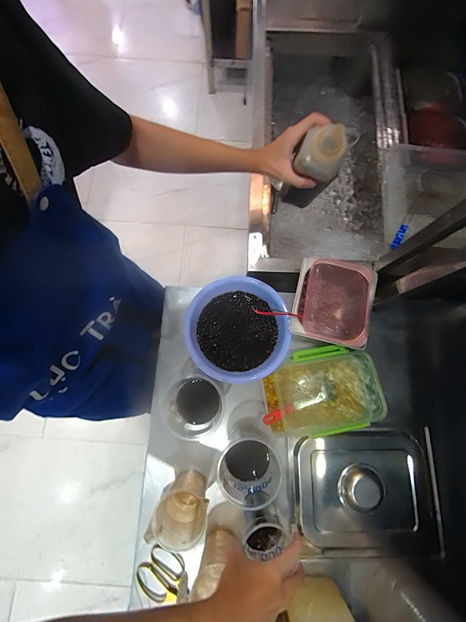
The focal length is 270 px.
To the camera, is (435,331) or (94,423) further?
(94,423)

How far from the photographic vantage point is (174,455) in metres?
0.583

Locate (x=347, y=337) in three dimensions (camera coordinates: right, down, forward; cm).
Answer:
(23.2, 5.4, 53.6)

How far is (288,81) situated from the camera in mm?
985

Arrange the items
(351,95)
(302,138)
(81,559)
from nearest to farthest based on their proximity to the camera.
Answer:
1. (302,138)
2. (351,95)
3. (81,559)

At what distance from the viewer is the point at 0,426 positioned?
121.8cm

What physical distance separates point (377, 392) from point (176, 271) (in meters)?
1.192

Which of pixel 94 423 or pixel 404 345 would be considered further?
pixel 94 423

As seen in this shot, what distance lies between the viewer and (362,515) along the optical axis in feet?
1.814

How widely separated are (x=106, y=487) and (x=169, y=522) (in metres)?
1.013

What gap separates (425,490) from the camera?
1.844ft

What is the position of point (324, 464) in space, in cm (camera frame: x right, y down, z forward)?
(20.5, 34.4, 59.4)

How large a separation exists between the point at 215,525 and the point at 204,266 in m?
1.161

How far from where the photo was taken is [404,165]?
661 mm

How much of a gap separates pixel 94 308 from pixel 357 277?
505 mm

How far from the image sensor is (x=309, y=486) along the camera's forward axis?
23.02 inches

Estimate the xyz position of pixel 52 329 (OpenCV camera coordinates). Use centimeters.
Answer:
(-22.1, 2.3, 32.5)

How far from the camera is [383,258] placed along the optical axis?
0.566 metres

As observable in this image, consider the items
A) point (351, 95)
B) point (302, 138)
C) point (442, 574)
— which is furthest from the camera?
point (351, 95)

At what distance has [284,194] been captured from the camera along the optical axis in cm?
64.0

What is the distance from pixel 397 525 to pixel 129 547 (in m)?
1.201

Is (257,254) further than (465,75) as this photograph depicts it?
No

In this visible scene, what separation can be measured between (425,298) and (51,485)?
1713mm
